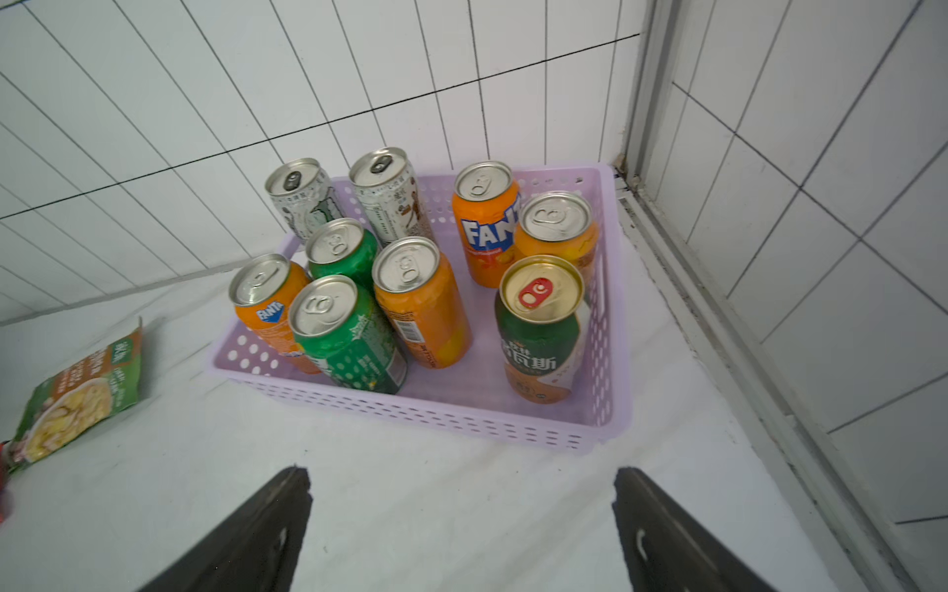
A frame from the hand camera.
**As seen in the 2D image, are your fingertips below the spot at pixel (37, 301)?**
yes

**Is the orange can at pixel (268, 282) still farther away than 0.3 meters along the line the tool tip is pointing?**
no

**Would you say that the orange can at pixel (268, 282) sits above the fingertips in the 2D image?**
yes

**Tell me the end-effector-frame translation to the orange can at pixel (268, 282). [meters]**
0.169 left, then 0.030 down, then 0.197 forward

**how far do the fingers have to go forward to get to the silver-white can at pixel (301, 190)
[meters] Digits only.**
0.258

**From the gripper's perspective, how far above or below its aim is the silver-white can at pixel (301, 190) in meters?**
0.031 up

